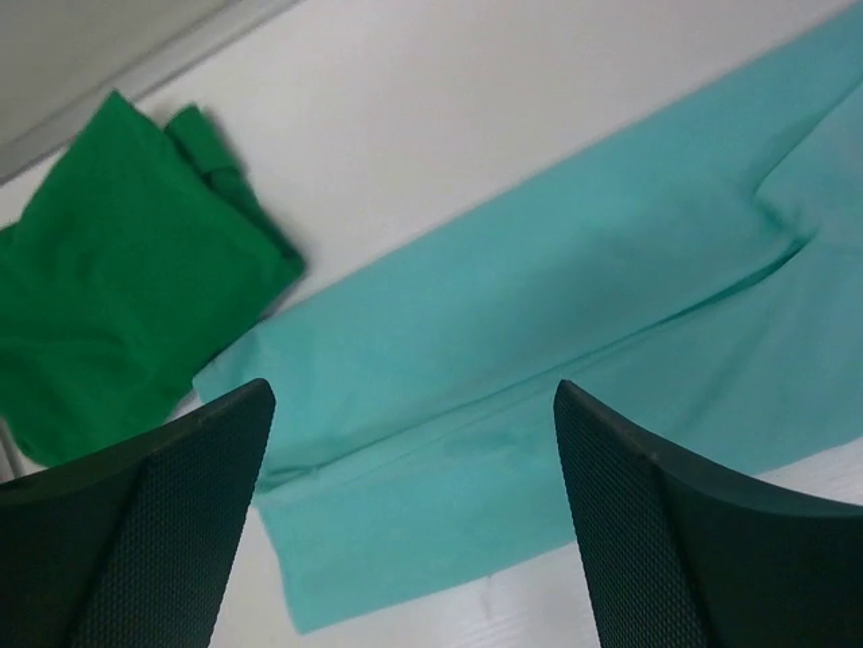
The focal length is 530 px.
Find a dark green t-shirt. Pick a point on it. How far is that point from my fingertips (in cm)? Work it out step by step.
Where the fingertips would meet: at (409, 388), depth ~ 14.9 cm
Dark green t-shirt: at (115, 284), depth ~ 35.7 cm
Forward = object depth - fingertip depth = 35.7 - 14.9 = 20.8 cm
Right of the fingertips ~ -20.9 cm
Down from the fingertips ~ -4.7 cm
Distance = sqrt(forward**2 + right**2 + down**2) = sqrt(20.8**2 + (-20.9)**2 + (-4.7)**2) = 29.9 cm
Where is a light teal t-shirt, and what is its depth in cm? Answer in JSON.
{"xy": [567, 338], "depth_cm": 32.0}
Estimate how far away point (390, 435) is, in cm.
34.5
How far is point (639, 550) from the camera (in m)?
0.089
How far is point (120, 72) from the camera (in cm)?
39.4
